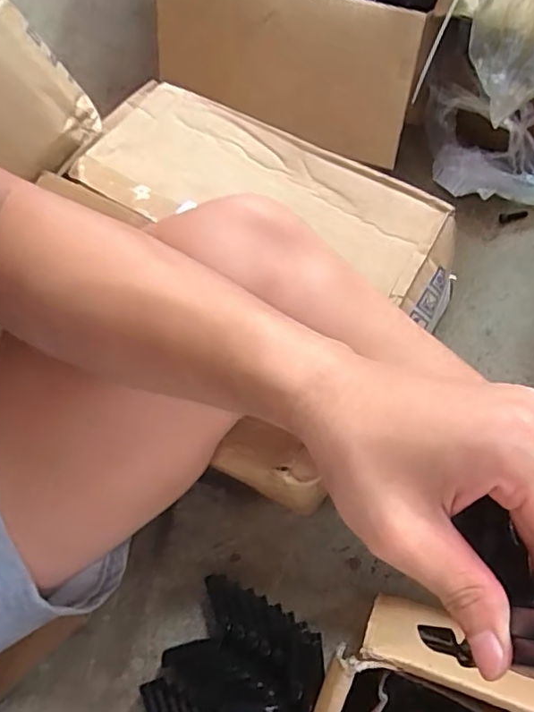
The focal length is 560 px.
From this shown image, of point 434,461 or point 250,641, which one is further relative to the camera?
point 250,641

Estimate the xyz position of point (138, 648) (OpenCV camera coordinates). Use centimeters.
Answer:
(-11.1, 27.4, 51.1)

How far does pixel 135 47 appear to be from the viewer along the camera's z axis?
0.88m

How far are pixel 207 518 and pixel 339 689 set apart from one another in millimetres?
241

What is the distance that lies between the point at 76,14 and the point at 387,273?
23.21 inches

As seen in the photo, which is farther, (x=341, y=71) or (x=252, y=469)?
(x=341, y=71)

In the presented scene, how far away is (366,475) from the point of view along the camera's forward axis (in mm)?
194

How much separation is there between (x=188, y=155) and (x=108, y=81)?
374 millimetres

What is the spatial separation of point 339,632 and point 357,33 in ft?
1.82

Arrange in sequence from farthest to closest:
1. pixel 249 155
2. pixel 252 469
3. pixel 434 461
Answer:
pixel 249 155, pixel 252 469, pixel 434 461

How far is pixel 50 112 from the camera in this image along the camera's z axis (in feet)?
1.79

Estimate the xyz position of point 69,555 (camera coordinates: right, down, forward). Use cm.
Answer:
(-13.4, 14.9, 42.0)

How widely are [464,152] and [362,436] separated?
0.50m

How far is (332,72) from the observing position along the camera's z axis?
0.61 meters

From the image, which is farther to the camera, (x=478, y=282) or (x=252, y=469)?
(x=478, y=282)

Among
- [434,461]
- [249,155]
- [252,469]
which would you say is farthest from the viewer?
[249,155]

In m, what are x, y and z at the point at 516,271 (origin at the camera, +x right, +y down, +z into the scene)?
(0.272, -0.085, 0.576)

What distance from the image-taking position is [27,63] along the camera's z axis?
0.54 meters

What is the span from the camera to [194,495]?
22.22 inches

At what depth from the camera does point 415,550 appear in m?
0.18

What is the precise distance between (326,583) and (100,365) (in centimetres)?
30.0

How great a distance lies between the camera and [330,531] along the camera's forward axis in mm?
515

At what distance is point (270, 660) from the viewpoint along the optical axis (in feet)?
1.48
